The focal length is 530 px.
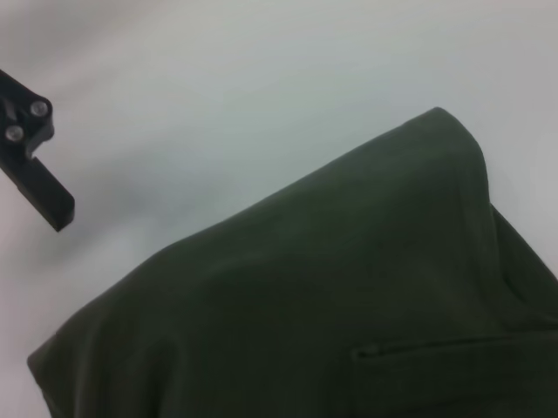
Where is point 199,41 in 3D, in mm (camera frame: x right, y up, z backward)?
(-51, 103, -322)

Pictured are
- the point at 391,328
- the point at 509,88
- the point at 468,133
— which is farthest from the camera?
the point at 509,88

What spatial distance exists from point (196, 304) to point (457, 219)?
119 millimetres

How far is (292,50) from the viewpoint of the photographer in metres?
0.316

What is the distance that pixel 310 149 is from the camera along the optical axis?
28.9cm

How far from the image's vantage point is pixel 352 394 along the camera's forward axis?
19.2cm

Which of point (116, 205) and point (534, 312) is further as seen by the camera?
point (116, 205)

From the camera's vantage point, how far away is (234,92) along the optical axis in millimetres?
306

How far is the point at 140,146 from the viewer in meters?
0.295

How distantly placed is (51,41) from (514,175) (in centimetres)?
28.0

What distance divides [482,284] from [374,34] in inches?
6.56

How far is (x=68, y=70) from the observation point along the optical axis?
0.317m

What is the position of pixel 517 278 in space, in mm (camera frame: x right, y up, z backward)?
(103, -30, -236)

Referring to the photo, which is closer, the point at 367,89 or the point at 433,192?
the point at 433,192

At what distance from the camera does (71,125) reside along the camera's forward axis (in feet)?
0.993

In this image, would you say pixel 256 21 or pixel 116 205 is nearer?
pixel 116 205

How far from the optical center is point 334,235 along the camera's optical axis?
0.721 ft

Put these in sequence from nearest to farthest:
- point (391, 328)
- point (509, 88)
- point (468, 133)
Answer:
point (391, 328)
point (468, 133)
point (509, 88)

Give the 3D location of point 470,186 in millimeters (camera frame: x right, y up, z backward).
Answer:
(84, 11, -238)

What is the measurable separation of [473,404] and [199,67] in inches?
9.06

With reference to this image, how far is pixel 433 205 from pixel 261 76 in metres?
0.135

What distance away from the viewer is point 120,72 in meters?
0.315

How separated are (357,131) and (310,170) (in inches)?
1.37
